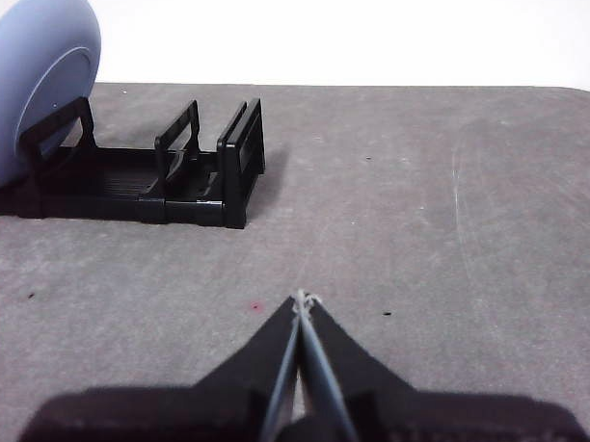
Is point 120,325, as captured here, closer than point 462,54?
Yes

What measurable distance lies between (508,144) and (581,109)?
0.190m

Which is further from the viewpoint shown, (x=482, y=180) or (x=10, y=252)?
(x=482, y=180)

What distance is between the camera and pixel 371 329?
279 millimetres

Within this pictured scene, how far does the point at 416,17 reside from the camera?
67.4cm

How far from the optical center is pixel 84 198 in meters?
0.386

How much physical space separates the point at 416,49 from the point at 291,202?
17.04 inches

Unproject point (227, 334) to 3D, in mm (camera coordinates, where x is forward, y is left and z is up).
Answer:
(278, 43, -73)

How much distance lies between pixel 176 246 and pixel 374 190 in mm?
198

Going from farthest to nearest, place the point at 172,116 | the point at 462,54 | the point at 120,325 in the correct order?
1. the point at 462,54
2. the point at 172,116
3. the point at 120,325

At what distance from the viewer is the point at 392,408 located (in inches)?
2.16

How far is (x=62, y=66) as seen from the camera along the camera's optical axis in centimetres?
36.5

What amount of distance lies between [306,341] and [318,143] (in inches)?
17.55

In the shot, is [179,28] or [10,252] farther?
[179,28]

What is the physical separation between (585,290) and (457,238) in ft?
0.316

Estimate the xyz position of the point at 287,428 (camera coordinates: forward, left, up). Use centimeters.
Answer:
(12.0, 0.2, -5.7)

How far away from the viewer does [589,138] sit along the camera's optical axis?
52.6 centimetres

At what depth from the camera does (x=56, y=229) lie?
1.253 feet

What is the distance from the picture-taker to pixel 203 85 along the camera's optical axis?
743 millimetres

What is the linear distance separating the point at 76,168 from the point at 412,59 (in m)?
0.530

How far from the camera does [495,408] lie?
5.5cm

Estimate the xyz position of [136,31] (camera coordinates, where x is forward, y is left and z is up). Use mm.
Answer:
(716, 257, 308)

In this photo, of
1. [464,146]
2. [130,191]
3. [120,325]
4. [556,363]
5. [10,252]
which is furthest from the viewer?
[464,146]
